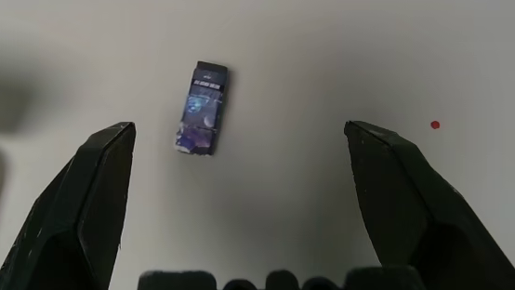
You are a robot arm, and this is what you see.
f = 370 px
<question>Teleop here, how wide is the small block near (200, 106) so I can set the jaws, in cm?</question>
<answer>About 2cm.</answer>
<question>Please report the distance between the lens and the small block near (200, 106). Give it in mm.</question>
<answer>166mm from the camera.</answer>
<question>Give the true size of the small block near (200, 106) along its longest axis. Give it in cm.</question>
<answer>4cm, roughly.</answer>
